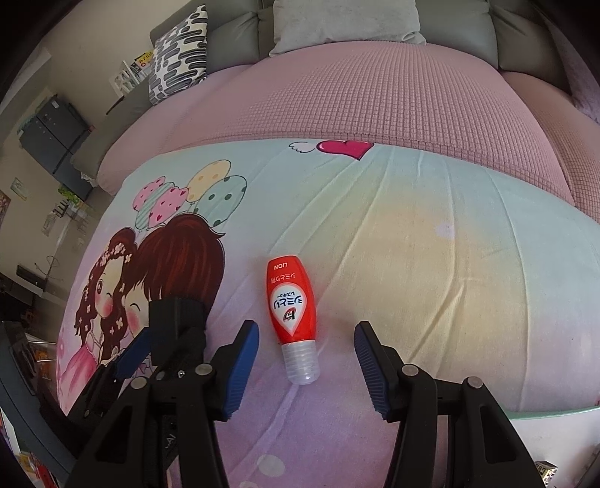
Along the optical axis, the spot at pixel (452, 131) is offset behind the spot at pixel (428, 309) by 6 cm.
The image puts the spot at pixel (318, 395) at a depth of 12 cm.
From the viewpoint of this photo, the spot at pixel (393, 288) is 13 cm away.
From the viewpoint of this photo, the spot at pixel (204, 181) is 23 cm away.
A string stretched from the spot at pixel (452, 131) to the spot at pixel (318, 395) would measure 27 cm.
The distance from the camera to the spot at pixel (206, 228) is 19 cm.
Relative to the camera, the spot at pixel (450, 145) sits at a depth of 18 cm.
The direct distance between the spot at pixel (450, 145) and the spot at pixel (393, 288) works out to 17 cm.
